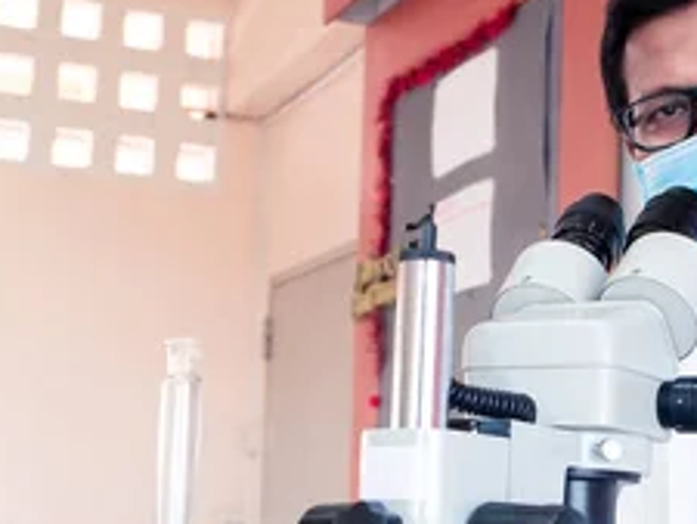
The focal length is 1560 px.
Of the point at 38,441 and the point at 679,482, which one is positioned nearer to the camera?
the point at 679,482

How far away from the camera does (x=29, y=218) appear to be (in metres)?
5.32

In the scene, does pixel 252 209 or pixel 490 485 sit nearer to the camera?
pixel 490 485

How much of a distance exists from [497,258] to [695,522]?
1.69m

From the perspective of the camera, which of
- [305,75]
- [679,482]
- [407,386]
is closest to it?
[407,386]

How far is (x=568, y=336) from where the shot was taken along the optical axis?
37.0 inches

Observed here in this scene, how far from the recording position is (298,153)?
5.25m

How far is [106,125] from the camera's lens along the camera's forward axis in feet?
17.6

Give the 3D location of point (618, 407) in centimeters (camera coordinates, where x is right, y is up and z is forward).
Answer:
(16, -9, 92)

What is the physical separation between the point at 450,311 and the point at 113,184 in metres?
4.64

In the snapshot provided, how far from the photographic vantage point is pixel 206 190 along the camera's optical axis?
5.54 m

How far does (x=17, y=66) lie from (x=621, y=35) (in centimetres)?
390

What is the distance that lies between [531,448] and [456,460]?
8cm

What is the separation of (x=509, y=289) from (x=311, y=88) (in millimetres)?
4157

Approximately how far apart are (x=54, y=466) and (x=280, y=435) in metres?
0.76

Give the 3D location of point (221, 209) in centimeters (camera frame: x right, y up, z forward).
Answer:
(-45, 18, 556)

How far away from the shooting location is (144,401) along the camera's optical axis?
534cm

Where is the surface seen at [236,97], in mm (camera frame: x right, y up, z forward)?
(-385, 565, 5459)

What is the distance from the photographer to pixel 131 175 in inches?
213

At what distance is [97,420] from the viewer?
5294 mm

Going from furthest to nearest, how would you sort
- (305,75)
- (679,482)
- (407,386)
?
(305,75) > (679,482) > (407,386)

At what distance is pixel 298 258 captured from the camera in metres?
5.13

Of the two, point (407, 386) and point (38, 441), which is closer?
point (407, 386)
